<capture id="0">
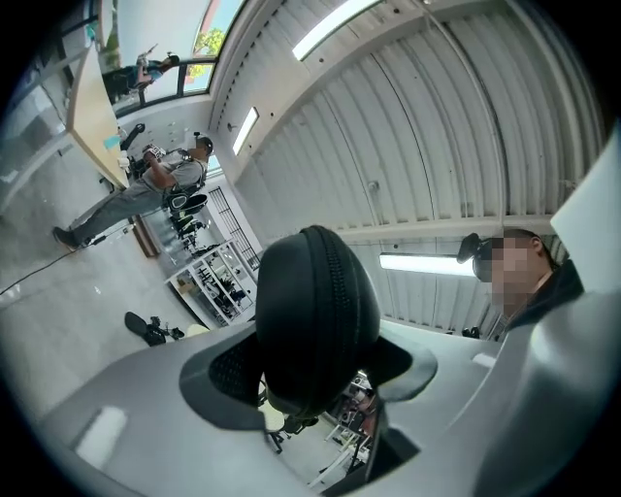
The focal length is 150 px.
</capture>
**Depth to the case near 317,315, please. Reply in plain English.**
The depth of the case near 317,315 is 0.09 m.

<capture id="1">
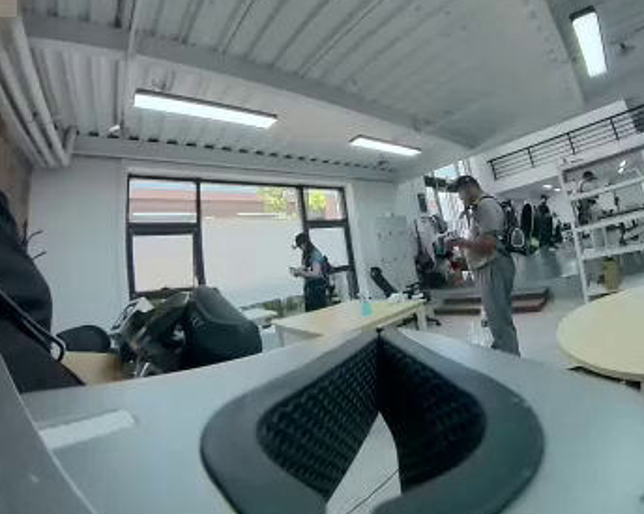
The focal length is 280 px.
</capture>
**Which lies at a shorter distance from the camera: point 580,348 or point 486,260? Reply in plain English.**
Between point 580,348 and point 486,260, the one more in the foreground is point 580,348.

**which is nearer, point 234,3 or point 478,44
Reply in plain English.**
In the depth comparison of point 234,3 and point 478,44, the closer one is point 234,3.

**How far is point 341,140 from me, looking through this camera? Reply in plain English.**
Point 341,140 is at a depth of 3.86 m.

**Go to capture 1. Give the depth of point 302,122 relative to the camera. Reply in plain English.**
Point 302,122 sits 3.17 m from the camera.

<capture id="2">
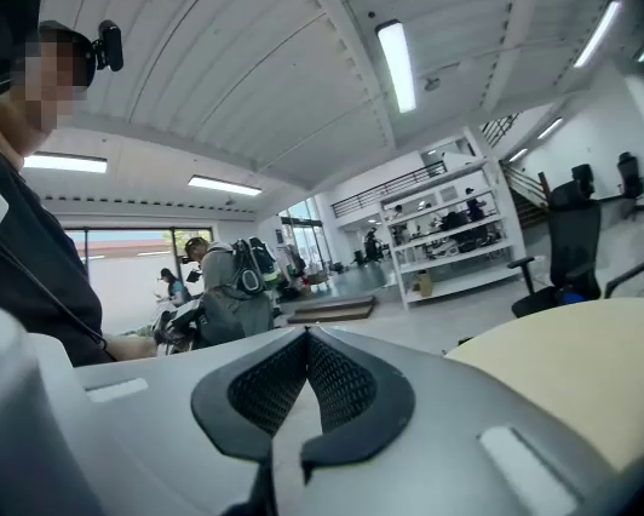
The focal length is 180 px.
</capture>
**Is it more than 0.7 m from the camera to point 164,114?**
Yes.

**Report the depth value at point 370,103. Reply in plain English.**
The camera sees point 370,103 at a depth of 1.85 m.

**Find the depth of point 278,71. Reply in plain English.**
Point 278,71 sits 1.13 m from the camera.

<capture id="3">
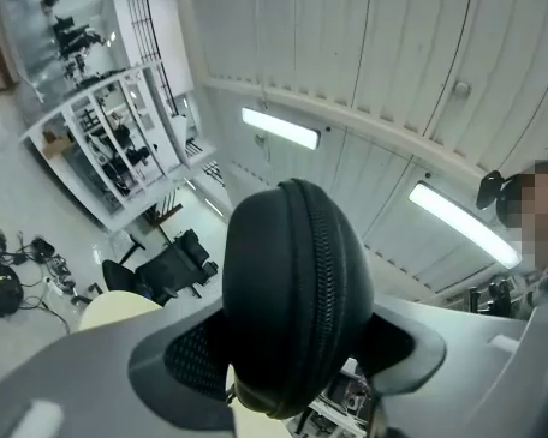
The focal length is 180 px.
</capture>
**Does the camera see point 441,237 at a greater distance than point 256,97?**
No.

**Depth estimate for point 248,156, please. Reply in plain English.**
Seen from the camera, point 248,156 lies at a depth of 3.54 m.

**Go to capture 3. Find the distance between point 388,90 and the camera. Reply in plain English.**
The z-distance from the camera to point 388,90 is 1.14 m.

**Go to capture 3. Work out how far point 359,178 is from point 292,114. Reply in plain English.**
The straight-line distance between point 359,178 and point 292,114 is 1.17 m.

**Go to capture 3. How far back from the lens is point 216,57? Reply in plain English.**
The image puts point 216,57 at a depth of 2.19 m.

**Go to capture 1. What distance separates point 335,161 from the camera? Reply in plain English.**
Relative to the camera, point 335,161 sits at a depth of 4.78 m.

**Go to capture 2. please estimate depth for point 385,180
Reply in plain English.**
Along the camera's viewing axis, point 385,180 is 8.37 m out.

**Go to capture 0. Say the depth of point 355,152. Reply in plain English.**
The depth of point 355,152 is 1.51 m.

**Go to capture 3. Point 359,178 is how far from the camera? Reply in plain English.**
The camera is separated from point 359,178 by 2.01 m.

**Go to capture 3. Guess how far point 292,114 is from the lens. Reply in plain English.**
Point 292,114 is at a depth of 2.08 m.

